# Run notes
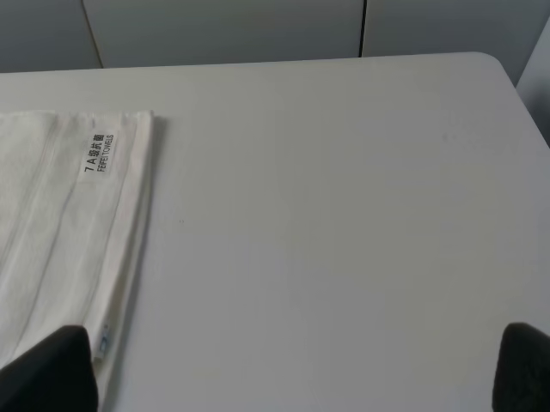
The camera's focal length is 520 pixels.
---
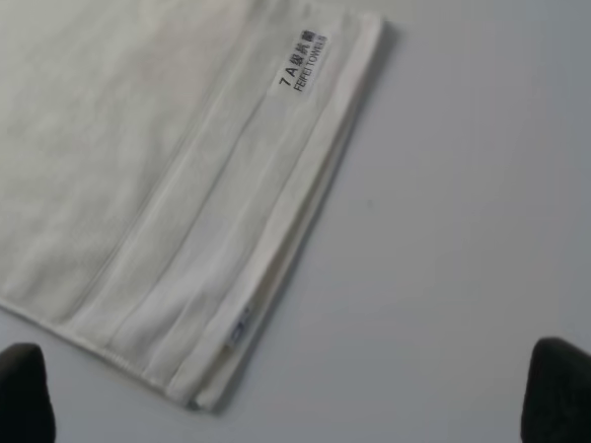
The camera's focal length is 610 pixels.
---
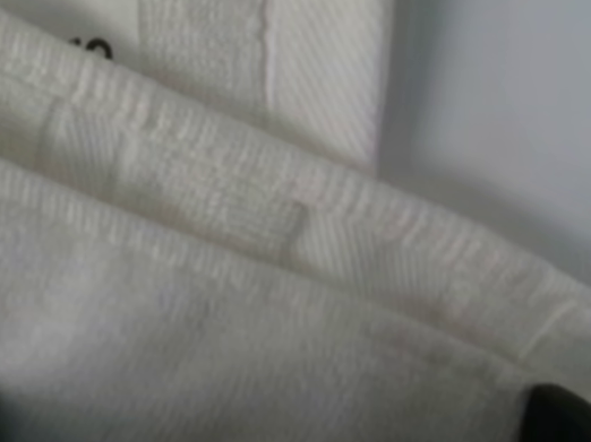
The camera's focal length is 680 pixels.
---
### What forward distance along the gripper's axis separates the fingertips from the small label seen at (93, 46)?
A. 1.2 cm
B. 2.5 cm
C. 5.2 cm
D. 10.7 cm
A

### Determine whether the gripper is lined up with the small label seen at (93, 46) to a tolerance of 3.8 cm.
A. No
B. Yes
A

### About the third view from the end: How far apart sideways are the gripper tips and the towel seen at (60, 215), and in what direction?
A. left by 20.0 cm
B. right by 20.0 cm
A

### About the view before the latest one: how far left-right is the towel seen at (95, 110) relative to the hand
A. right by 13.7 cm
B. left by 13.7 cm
B

